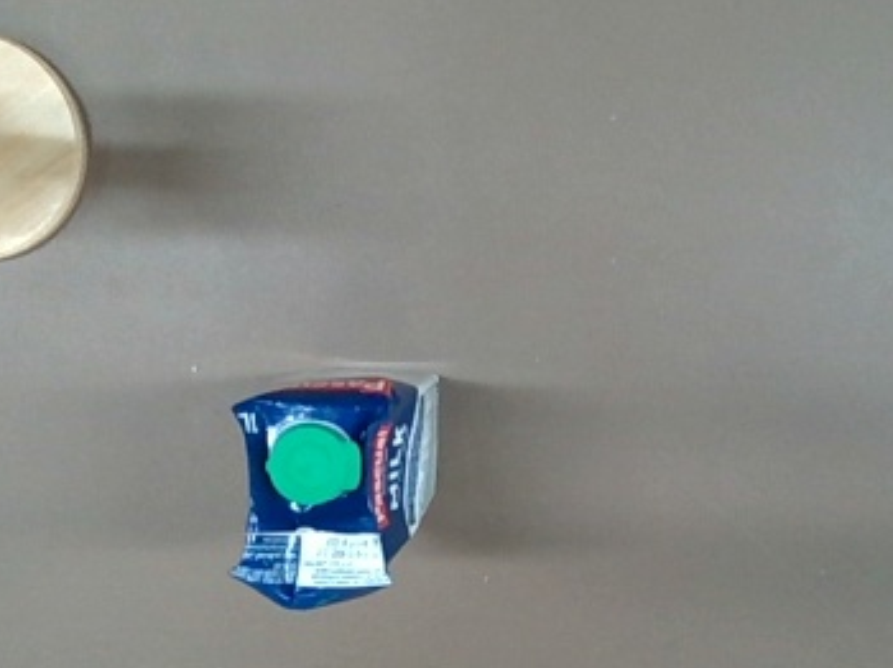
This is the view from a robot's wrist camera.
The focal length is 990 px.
From the lens, the green cap seen at (315, 465) is about 13.1 inches away.
The real width of the green cap seen at (315, 465) is roughly 1.2 inches.
